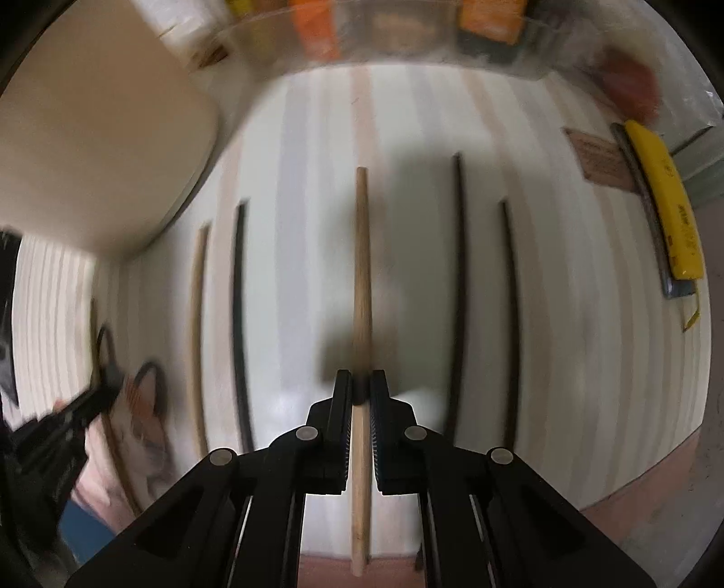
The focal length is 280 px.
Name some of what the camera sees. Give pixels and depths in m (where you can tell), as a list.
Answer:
- brown wooden chopstick (360,253): 0.136 m
- small brown label (597,158)

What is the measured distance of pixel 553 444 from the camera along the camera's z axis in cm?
12.5

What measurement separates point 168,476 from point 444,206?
256 mm

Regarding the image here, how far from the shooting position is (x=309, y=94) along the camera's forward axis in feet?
0.485

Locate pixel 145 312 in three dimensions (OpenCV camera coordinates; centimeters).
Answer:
(-14.4, 0.4, 14.7)

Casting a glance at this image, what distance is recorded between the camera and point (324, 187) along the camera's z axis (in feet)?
0.467

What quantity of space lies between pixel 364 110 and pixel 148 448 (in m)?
0.277

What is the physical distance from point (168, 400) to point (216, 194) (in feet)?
0.445

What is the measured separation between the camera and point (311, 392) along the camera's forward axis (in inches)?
5.36

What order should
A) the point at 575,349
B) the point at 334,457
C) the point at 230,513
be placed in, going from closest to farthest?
1. the point at 230,513
2. the point at 334,457
3. the point at 575,349

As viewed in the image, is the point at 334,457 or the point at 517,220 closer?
the point at 334,457

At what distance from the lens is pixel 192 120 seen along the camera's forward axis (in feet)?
0.404

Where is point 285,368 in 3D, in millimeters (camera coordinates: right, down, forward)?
(-39, 32, 138)

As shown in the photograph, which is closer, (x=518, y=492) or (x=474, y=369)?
(x=518, y=492)

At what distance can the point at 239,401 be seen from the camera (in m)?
0.138

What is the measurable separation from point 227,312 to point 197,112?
13.5cm

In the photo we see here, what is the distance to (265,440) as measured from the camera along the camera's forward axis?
0.136 meters

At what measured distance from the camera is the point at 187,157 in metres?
0.133
